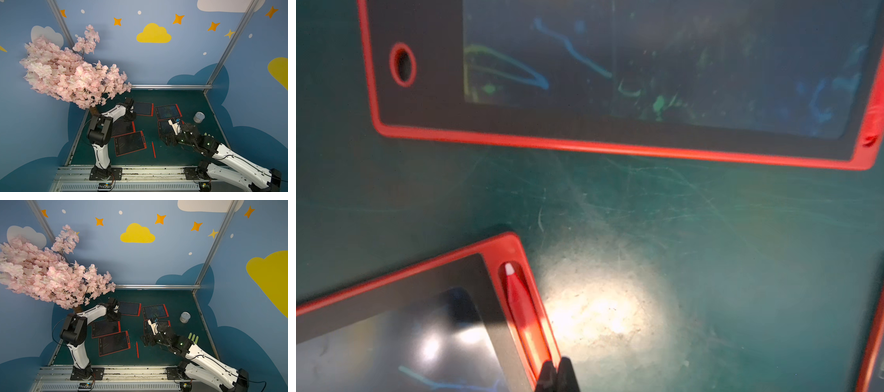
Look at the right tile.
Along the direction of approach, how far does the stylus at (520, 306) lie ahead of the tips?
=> 1.9 centimetres
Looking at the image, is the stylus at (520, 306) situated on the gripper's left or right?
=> Left
